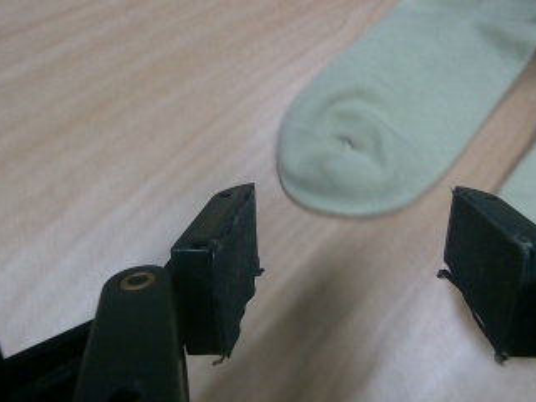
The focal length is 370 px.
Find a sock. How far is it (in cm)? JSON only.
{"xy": [386, 116], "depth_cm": 17.5}
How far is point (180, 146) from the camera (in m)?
0.16
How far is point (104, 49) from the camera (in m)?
0.17
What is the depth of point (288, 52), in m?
0.18
